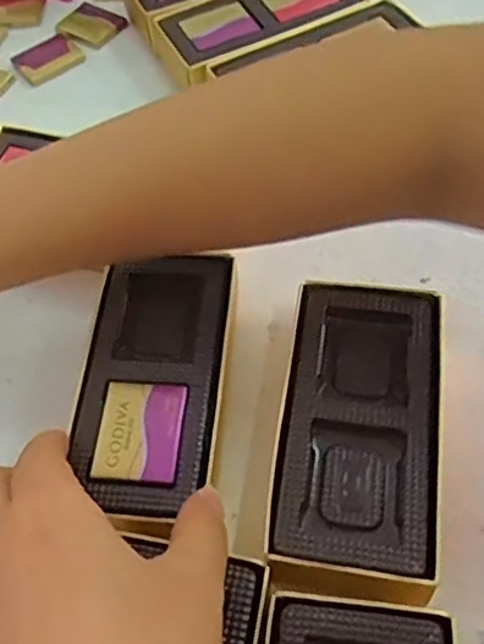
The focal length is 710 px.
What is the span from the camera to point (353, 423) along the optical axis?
262 millimetres

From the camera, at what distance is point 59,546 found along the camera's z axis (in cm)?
18.2

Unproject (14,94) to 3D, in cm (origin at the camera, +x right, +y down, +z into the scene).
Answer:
(-14.1, -14.1, 42.8)

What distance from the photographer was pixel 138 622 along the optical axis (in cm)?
17.1

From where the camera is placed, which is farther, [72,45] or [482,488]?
[72,45]

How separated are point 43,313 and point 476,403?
0.198 meters

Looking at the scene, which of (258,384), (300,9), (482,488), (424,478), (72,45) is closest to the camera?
(424,478)

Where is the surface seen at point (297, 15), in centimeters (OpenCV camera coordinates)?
(3.2, -17.5, 40.3)

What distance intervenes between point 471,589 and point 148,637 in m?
0.134

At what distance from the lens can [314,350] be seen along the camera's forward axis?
28.3 cm

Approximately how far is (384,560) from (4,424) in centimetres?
16.7

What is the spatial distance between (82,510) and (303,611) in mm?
80

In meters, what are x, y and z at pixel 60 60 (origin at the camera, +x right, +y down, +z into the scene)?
(-0.116, -0.167, 0.443)

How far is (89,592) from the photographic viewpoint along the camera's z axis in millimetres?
174

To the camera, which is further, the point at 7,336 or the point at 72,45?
the point at 72,45

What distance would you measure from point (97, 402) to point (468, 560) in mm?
147

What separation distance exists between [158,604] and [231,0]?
354 mm

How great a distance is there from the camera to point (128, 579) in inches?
7.07

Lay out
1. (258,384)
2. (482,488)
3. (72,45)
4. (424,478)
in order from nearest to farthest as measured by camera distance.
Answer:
(424,478) < (482,488) < (258,384) < (72,45)

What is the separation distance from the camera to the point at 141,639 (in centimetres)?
16.9

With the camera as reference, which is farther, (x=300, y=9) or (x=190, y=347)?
(x=300, y=9)

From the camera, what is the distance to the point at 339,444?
264mm

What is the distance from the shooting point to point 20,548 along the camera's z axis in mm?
185
